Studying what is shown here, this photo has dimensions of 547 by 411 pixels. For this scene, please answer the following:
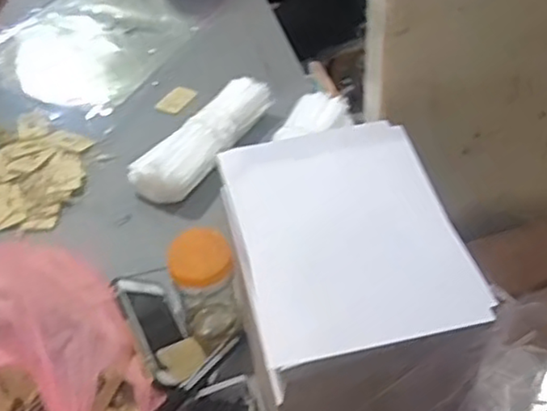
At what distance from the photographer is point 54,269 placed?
69.4 centimetres

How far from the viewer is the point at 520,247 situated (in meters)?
0.995

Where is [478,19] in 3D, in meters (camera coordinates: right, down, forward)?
(0.236, -0.215, 0.707)

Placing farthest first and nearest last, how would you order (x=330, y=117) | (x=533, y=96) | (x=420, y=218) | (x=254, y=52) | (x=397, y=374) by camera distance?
(x=254, y=52), (x=330, y=117), (x=533, y=96), (x=420, y=218), (x=397, y=374)

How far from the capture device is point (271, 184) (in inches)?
26.03

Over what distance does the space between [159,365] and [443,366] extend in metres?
0.277

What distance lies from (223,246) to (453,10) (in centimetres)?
36.2

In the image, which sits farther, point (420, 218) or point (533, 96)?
point (533, 96)

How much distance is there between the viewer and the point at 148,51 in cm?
115.2

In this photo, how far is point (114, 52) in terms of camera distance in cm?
115.0

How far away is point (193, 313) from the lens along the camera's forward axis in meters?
0.746

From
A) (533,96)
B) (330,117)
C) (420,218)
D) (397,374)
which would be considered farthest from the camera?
(330,117)

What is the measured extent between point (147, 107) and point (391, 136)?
1.568 feet

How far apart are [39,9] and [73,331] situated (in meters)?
0.829

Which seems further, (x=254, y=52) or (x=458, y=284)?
(x=254, y=52)

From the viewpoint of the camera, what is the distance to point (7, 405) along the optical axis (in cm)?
63.5

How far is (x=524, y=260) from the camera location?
1.001m

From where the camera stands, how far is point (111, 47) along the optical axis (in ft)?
3.802

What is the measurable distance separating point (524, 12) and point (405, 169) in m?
0.256

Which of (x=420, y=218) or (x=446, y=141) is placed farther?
(x=446, y=141)

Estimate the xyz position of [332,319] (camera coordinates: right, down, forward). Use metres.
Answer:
(0.053, 0.100, 0.568)

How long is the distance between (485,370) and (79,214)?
2.228 feet

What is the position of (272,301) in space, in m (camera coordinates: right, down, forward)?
(0.001, 0.085, 0.580)
